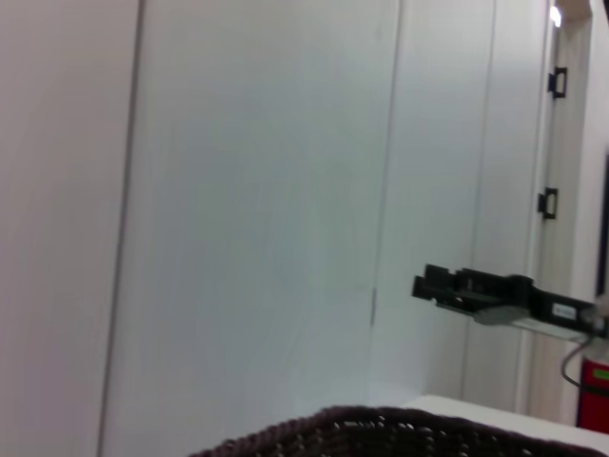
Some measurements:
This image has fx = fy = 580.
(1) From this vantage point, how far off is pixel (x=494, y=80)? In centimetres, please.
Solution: 104.5
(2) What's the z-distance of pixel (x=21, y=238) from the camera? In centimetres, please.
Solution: 37.9
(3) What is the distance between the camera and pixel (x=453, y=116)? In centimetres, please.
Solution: 91.0
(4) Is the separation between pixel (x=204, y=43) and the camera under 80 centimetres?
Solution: yes
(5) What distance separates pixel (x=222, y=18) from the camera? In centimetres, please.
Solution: 50.2
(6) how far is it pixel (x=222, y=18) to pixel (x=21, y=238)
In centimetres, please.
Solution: 25.1
